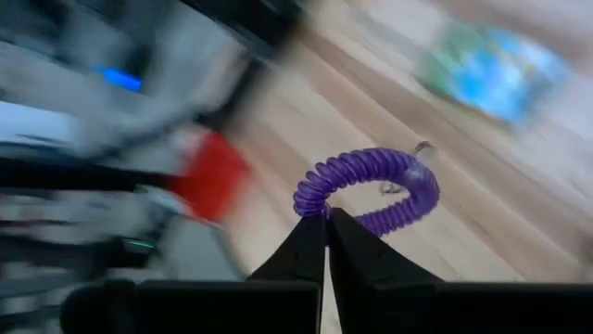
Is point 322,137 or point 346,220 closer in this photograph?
point 346,220

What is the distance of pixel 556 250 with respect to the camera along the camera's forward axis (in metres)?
0.279

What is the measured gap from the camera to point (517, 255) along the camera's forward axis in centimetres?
29.6

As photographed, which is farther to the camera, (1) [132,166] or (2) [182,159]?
(2) [182,159]

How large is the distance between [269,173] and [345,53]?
225mm

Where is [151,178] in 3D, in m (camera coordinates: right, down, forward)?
(-0.278, 0.019, 0.577)

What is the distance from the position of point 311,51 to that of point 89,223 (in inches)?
24.32

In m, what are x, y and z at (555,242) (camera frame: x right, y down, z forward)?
(0.242, 0.069, 0.279)

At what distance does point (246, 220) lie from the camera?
1.771 feet

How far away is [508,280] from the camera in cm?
29.9

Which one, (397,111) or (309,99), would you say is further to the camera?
(309,99)

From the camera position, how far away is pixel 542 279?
0.283 meters

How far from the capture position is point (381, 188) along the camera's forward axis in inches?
15.36

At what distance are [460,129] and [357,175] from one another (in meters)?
0.300

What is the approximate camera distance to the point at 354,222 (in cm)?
9.1

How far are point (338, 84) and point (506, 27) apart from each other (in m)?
0.206

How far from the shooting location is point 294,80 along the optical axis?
49.9 cm

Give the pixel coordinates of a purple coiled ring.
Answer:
(371, 186)
